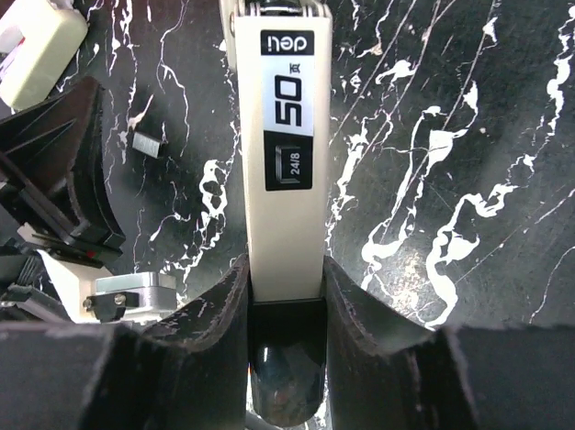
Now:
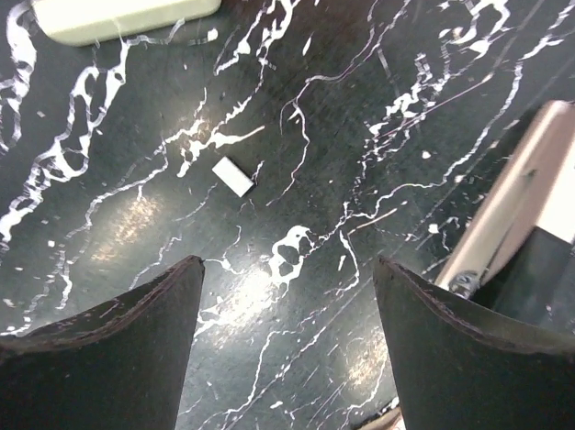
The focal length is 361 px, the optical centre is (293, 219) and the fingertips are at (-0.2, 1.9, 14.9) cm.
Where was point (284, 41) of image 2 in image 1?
[135, 21]
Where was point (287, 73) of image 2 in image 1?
[148, 44]
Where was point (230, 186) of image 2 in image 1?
[148, 153]
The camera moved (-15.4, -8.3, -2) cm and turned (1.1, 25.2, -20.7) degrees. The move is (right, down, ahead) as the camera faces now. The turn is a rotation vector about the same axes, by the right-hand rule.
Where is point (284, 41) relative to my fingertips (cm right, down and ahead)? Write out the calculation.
In image 1: (135, 21)
Lens distortion: small
With the camera's turn undone = (135, 21) rotated by (-1.1, -25.2, 20.7) degrees = (13, -117)
Shift in x = 13 − 284 = -271 px
Pixels from centre = 13 − 293 = -280 px
Depth = (focal length × move right − pixels from centre × move ahead) / shift = (361 × (-15.4) − (-280) × (-2)) / (-271) = (-5559.4 − 560) / (-271) = -6119.4 / (-271) = 22.6 cm
Right of the camera = (x − centre x) × depth / focal length = (284 − 293) × 22.6 / 361 = -0.6 cm
Down from the camera = (y − centre y) × depth / focal length = (41 − 219) × 22.6 / 361 = -11.1 cm
From the fingertips = (right, down, depth) − fingertips = (-0.6, -11.1, 22.6) − (-0.2, 1.9, 14.9) = (-0.4, -13.0, 7.7) cm
Between the fingers? no
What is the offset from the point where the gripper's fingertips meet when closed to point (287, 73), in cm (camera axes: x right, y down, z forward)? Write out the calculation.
In image 1: (148, 44)
Lens distortion: small
With the camera's turn undone = (148, 44) rotated by (-1.1, -25.2, 20.7) degrees = (20, -80)
Shift in x = 20 − 287 = -267 px
Pixels from centre = 20 − 293 = -273 px
Depth = (focal length × move right − pixels from centre × move ahead) / shift = (361 × (-15.4) − (-273) × (-2)) / (-267) = (-5559.4 − 546) / (-267) = -6105.4 / (-267) = 22.9 cm
Right of the camera = (x − centre x) × depth / focal length = (287 − 293) × 22.9 / 361 = -0.4 cm
Down from the camera = (y − centre y) × depth / focal length = (73 − 219) × 22.9 / 361 = -9.3 cm
From the fingertips = (right, down, depth) − fingertips = (-0.4, -9.3, 22.9) − (-0.2, 1.9, 14.9) = (-0.2, -11.2, 8.0) cm
Between the fingers? no
